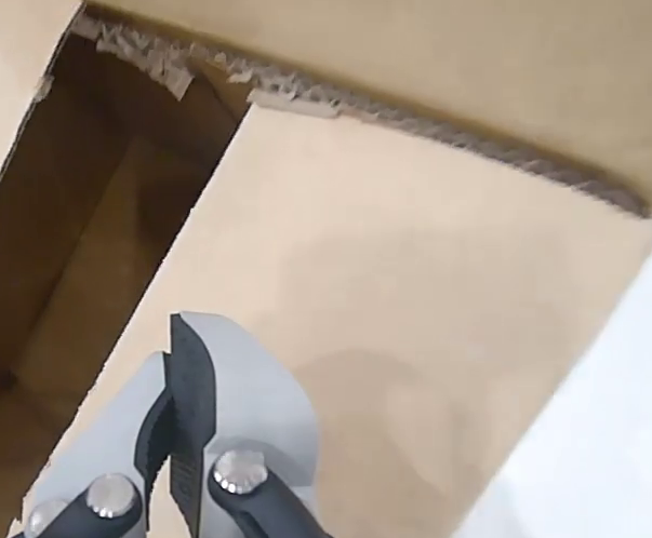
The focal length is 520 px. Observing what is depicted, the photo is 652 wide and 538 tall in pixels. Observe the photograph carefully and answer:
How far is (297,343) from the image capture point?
15.0 cm

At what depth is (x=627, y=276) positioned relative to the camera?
0.137 m

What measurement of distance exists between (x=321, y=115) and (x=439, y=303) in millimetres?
65

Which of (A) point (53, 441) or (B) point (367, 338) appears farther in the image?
(A) point (53, 441)

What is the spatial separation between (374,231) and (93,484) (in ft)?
0.333

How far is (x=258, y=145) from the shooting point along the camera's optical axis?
0.546ft

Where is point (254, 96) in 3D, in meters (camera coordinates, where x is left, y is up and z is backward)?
(0.023, 0.054, -0.173)

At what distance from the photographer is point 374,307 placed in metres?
0.148

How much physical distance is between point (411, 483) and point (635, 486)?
17.9 cm

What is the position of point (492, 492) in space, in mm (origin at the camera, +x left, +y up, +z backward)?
(-82, -114, -276)

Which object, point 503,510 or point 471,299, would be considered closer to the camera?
point 471,299

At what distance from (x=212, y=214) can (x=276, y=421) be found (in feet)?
0.307

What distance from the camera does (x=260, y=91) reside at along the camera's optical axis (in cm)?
17.4

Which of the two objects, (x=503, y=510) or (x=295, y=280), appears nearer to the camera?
(x=295, y=280)

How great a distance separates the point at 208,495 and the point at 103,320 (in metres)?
0.306

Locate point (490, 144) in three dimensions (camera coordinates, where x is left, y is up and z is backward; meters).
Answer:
(-0.041, 0.031, -0.150)

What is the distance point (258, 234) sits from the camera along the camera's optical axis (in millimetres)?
159

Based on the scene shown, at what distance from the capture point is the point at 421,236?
149 millimetres

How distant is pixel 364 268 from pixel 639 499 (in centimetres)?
20.4

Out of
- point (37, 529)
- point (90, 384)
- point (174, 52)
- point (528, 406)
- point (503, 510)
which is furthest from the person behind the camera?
point (90, 384)

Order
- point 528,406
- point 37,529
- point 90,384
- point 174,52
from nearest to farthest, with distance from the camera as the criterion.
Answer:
point 37,529, point 528,406, point 174,52, point 90,384

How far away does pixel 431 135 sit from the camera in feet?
0.506

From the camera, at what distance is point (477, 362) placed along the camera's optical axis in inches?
5.54
